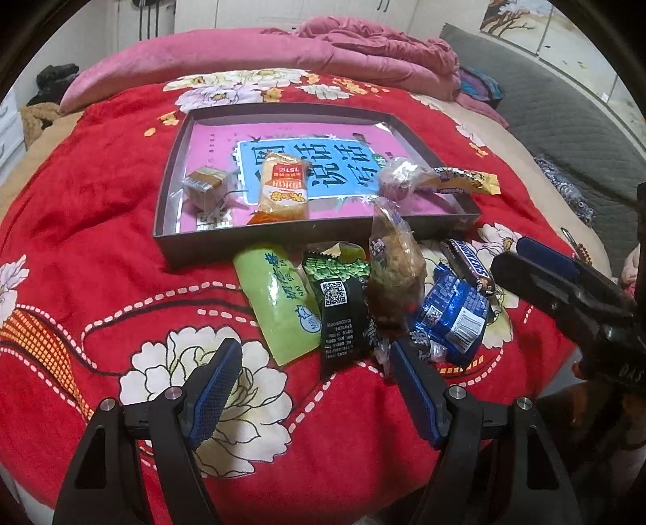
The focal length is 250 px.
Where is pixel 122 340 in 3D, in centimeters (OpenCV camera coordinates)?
(-12.3, 4.0, 11.7)

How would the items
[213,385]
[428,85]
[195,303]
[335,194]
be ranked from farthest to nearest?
[428,85] → [335,194] → [195,303] → [213,385]

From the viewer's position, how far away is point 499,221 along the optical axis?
0.271m

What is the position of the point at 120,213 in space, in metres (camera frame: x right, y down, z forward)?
(-0.194, -0.063, 0.182)

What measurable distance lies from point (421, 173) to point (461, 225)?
2.75 inches

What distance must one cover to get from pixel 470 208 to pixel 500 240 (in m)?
0.053

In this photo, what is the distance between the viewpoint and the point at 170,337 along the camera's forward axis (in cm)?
13.1

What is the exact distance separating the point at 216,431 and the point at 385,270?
0.133 metres

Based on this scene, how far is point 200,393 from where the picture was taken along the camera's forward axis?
7.4cm

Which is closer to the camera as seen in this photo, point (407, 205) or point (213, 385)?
point (213, 385)

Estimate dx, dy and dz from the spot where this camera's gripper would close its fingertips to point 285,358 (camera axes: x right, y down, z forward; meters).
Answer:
(-0.018, 0.011, 0.004)

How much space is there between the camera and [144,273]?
14.6 cm

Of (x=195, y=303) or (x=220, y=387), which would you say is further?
(x=195, y=303)

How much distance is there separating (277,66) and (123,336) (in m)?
0.655

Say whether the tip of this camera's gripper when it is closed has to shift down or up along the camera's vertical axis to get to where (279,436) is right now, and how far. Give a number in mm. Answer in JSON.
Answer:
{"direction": "down", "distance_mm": 52}

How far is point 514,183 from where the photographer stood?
1.144ft

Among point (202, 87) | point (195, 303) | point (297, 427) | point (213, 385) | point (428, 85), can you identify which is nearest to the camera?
point (213, 385)

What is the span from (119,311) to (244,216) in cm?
12.4

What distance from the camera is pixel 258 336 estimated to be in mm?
147

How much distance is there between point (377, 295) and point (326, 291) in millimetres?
38

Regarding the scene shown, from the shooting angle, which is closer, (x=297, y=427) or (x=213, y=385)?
(x=213, y=385)

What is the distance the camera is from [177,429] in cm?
5.6

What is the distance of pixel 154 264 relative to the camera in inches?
5.98

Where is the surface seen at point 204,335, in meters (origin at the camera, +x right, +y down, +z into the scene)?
(-0.070, 0.036, 0.138)

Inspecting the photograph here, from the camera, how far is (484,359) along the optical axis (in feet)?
0.527

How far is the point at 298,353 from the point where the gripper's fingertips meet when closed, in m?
0.016

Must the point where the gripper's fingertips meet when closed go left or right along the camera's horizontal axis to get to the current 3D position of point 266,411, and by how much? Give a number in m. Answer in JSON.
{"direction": "left", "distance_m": 0.029}
